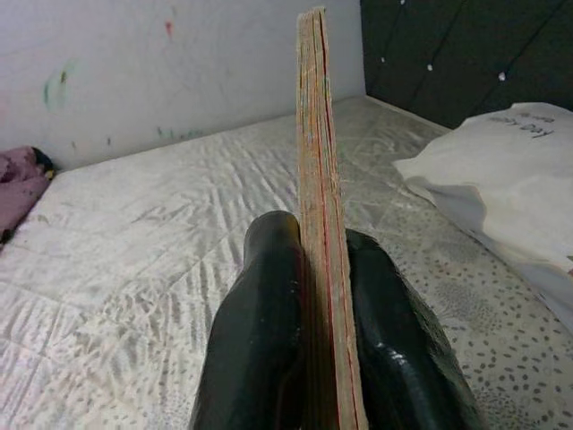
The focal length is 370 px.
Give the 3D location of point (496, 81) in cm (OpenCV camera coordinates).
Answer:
(50.6, -32.2, 88.4)

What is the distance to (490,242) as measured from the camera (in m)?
0.601

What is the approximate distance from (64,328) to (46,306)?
95mm

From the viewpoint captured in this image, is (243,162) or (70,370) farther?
(243,162)

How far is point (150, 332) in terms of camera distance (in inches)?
23.75

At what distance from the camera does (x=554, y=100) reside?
0.764 m

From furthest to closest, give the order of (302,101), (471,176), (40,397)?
1. (471,176)
2. (40,397)
3. (302,101)

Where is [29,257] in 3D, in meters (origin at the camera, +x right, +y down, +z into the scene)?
(-0.623, 0.104, 0.875)

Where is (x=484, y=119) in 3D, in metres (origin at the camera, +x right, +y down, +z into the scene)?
(0.409, -0.198, 0.758)

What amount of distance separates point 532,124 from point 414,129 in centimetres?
50.5

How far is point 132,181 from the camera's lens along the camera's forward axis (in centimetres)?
115.4

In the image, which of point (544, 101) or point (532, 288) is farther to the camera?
point (544, 101)

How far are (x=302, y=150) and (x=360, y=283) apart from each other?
5.2 centimetres

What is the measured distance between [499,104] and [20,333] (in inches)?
44.91

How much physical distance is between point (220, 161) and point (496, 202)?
82.1cm

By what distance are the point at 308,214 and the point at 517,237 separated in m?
0.560

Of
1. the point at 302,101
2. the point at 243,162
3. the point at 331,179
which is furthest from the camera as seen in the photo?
the point at 243,162

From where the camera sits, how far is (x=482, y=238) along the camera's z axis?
0.624 meters

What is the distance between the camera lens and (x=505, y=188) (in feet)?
1.901

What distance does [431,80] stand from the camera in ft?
3.605

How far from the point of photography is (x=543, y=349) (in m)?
0.474

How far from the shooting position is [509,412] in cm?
41.5

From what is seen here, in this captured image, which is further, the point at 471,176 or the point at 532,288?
the point at 471,176
